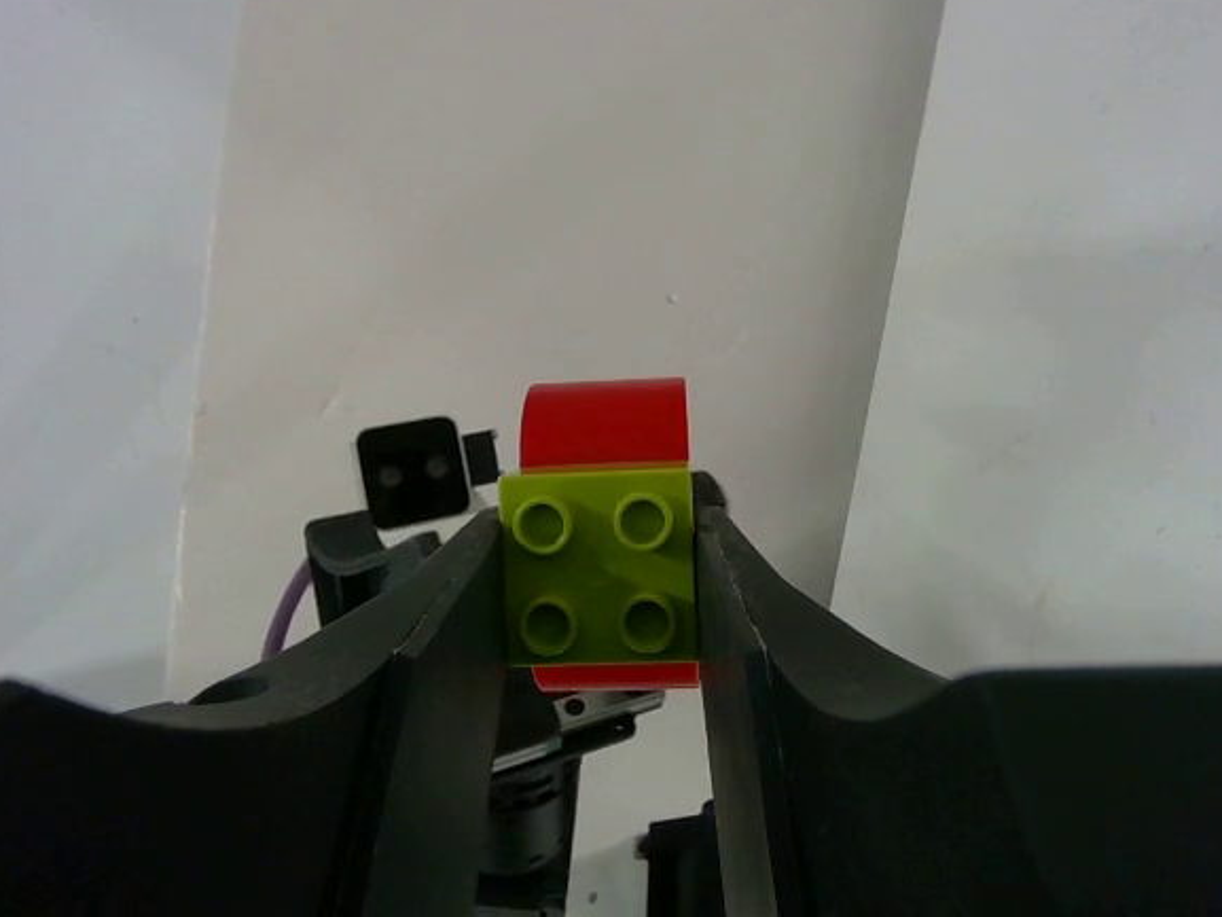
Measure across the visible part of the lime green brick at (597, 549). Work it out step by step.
Actual size ≈ 3.0 cm
Endpoints: (594, 472), (602, 660)
Size in the image = √((602 - 594)² + (660 - 472)²) = 188 px
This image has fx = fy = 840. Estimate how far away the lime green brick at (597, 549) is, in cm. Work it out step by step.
Depth = focal length × actual size / size in the image = 840 × 3.0 / 188 = 13.4 cm
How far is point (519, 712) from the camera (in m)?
0.252
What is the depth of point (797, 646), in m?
0.083
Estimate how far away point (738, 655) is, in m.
0.083
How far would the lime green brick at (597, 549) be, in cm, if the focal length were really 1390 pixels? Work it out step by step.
Depth = focal length × actual size / size in the image = 1390 × 3.0 / 188 = 22.2 cm
